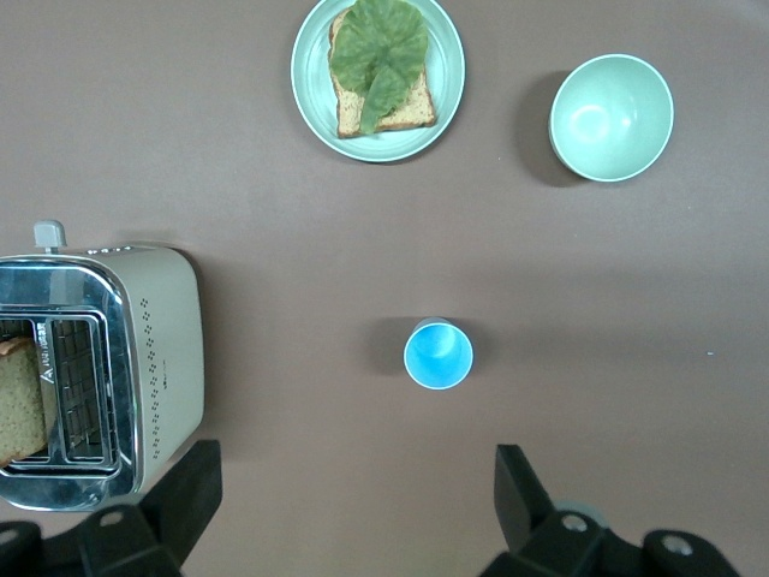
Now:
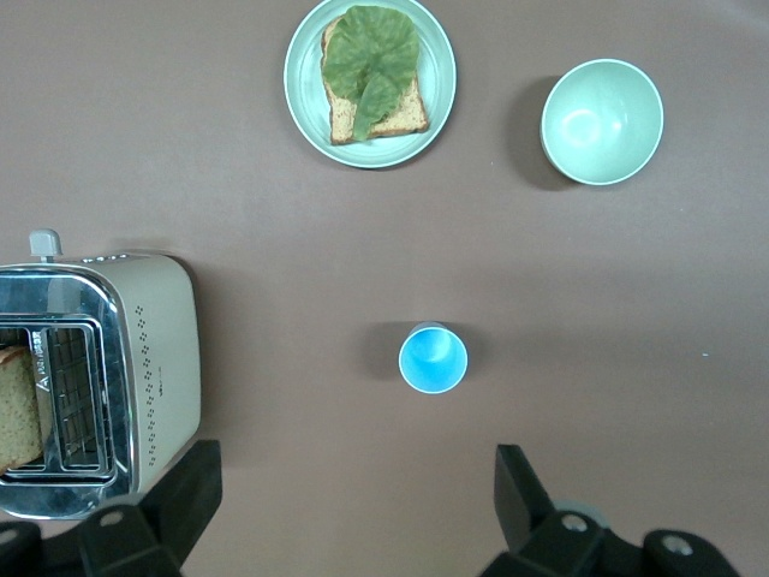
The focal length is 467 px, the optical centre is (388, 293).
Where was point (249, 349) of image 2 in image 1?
[253, 343]
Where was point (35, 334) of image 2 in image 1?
[40, 326]
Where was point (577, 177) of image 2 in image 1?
[585, 173]
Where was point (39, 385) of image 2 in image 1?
[43, 376]
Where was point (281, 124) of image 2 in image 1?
[288, 116]
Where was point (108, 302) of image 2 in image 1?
[113, 294]
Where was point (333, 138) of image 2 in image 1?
[340, 132]
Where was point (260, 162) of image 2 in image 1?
[265, 155]
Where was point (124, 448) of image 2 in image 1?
[128, 441]
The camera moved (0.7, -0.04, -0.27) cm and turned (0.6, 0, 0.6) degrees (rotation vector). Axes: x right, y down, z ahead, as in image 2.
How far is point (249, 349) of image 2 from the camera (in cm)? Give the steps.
Same point in image 1: (253, 343)
Lens distortion: small
Without the rotation = (253, 343) rotated by (-0.6, 0, -0.6) degrees = (253, 349)
Disparity in x = 253 - 249 = 4 px, too small to triangulate
Depth ≈ 61.1 cm
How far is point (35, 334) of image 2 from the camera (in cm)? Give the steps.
Same point in image 1: (40, 326)
Lens distortion: small
Without the rotation = (40, 326) rotated by (-0.6, 0, -0.6) degrees = (40, 335)
Disparity in x = 40 - 35 = 5 px, too small to triangulate
Depth ≈ 42.8 cm
